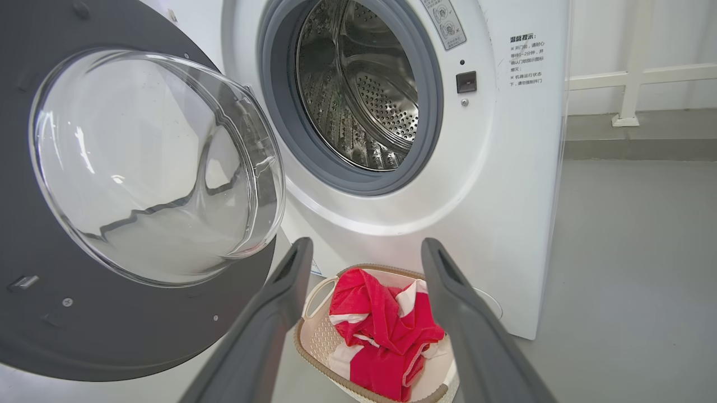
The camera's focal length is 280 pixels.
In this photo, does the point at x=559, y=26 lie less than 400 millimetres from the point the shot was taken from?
Yes
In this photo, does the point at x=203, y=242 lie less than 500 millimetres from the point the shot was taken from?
Yes
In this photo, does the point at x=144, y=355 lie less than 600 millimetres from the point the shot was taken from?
Yes
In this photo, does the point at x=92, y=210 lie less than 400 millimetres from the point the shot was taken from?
Yes
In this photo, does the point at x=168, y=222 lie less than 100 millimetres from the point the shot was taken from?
No
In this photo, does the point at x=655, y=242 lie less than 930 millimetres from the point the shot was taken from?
Yes
